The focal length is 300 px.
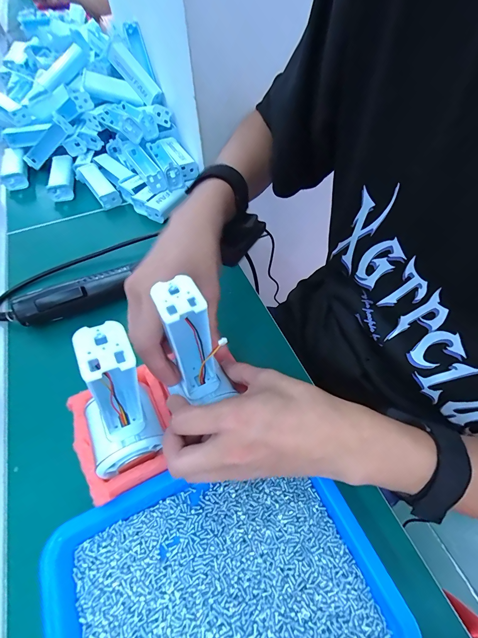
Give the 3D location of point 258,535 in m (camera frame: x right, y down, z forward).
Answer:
(0.015, 0.168, 0.231)

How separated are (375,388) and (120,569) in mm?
277

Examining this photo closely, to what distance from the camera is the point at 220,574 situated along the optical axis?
221 mm

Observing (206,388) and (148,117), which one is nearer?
(206,388)

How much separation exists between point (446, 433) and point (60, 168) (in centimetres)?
67.0

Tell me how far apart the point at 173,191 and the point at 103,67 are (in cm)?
27.9

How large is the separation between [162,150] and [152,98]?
3.81 inches

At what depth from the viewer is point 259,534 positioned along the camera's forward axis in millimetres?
231

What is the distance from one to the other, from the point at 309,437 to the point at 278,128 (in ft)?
0.95

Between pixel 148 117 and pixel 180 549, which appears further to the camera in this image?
pixel 148 117

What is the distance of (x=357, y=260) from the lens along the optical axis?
311 mm

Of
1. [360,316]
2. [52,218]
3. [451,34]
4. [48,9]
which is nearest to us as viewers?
[451,34]

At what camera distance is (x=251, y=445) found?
18.7cm

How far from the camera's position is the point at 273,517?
0.772 ft

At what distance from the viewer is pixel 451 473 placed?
192 mm

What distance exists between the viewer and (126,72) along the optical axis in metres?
0.53

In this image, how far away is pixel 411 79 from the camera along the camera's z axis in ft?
0.62

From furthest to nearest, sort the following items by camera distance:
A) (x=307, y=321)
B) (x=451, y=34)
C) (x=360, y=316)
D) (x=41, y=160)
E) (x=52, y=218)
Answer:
(x=41, y=160) → (x=52, y=218) → (x=307, y=321) → (x=360, y=316) → (x=451, y=34)

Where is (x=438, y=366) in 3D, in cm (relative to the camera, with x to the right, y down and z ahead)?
(17.1, 4.1, 25.6)

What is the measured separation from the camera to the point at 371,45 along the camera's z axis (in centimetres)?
19.9

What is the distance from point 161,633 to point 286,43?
75.6 cm

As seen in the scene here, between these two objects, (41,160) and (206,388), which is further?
(41,160)

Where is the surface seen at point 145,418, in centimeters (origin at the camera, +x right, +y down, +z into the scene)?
(-7.2, 7.7, 22.9)
